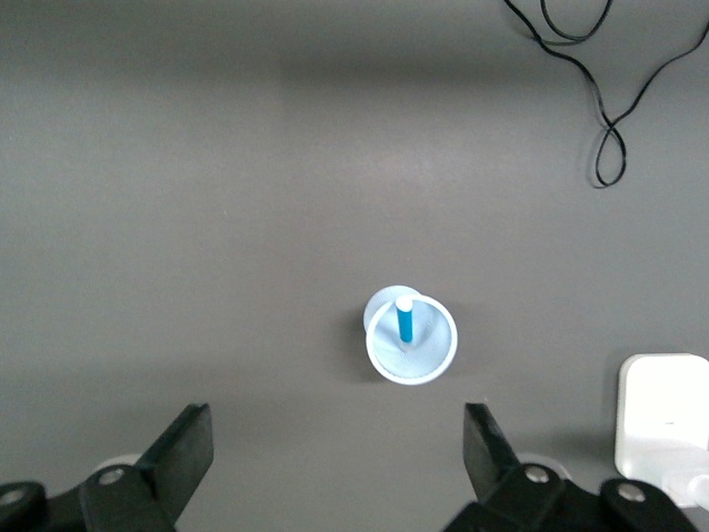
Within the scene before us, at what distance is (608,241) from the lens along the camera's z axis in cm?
53.6

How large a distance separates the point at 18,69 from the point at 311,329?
426 mm

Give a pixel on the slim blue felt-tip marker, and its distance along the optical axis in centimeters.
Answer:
(407, 321), 42.7 centimeters

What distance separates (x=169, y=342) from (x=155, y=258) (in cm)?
9.9

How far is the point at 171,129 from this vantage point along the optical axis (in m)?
0.481

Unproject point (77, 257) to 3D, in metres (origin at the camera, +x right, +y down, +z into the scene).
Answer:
(-0.312, -0.010, 0.482)

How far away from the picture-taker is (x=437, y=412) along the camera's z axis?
0.532 meters

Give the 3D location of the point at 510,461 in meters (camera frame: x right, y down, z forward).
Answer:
(0.042, 0.052, 0.113)

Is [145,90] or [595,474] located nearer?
[145,90]

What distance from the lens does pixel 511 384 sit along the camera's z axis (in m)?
0.538

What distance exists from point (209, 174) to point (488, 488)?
454 millimetres

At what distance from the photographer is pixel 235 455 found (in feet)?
1.685

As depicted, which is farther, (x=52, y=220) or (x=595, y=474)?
(x=595, y=474)

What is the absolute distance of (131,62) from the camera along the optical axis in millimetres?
473

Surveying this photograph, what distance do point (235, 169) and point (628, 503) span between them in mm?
473

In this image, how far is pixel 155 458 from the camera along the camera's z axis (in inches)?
4.57

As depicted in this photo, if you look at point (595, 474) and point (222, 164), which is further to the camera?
point (595, 474)

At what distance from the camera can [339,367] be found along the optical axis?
1.697 feet
